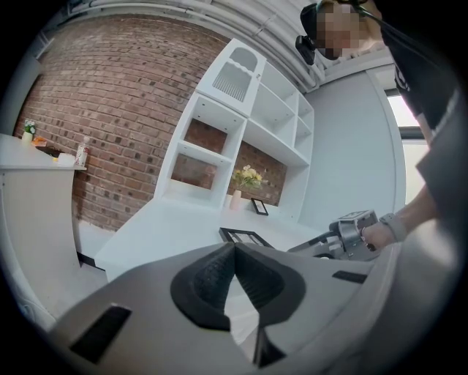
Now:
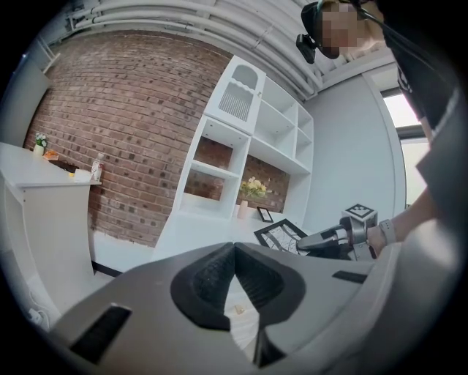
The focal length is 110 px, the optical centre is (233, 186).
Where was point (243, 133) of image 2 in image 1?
[238, 114]
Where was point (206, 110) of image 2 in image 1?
[198, 87]
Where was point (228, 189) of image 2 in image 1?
[220, 176]
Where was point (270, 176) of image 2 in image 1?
[266, 166]
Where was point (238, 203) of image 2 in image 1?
[230, 192]
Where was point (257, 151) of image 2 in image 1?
[254, 138]
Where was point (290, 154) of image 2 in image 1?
[289, 143]
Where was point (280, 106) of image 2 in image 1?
[280, 93]
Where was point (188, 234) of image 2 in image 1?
[163, 223]
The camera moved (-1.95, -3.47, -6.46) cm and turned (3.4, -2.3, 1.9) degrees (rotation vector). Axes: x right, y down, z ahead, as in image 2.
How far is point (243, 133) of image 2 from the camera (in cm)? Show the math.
In image 1: (238, 114)
Lens distortion: too large to triangulate
Estimated depth ≈ 58.1 cm
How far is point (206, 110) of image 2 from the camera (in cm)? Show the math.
In image 1: (198, 87)
Lens distortion: too large to triangulate
Estimated depth ≈ 48.1 cm
